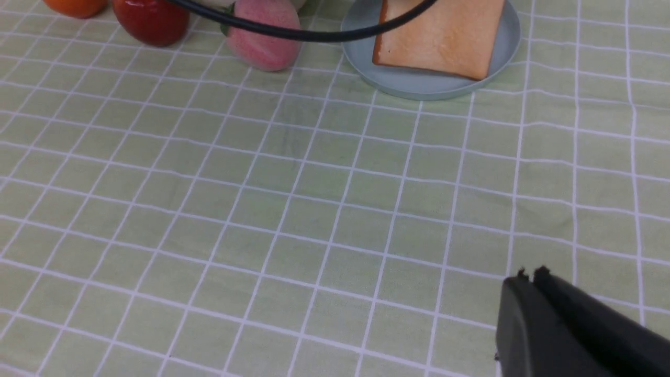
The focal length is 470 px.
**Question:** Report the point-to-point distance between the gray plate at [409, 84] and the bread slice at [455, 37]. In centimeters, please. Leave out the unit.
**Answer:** 6.1

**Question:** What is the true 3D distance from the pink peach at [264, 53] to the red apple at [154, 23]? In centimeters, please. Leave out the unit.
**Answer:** 13.5

